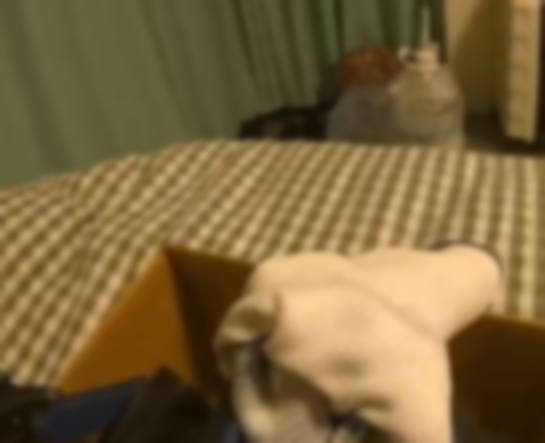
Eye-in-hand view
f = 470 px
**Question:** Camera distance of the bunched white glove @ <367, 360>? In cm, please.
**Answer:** 9 centimeters.

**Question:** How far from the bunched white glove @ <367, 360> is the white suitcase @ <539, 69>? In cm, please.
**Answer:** 166 centimeters.

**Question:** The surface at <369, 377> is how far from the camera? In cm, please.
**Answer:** 9 centimeters.

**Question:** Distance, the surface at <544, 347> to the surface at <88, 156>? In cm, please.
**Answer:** 117 centimeters.

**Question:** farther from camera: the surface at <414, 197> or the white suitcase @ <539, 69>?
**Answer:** The white suitcase @ <539, 69>.

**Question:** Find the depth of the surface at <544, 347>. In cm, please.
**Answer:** 15 centimeters.

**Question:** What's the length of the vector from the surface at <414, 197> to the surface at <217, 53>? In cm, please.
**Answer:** 165 centimeters.

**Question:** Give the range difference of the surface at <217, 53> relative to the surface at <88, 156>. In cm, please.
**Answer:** 70 centimeters.

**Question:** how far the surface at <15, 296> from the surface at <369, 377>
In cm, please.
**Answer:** 34 centimeters.

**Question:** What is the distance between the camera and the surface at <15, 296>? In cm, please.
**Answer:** 34 centimeters.

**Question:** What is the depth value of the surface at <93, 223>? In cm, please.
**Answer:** 40 centimeters.

